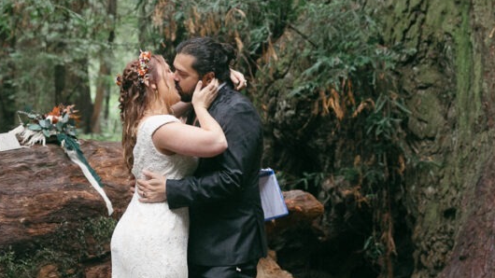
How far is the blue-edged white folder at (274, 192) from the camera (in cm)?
512.1
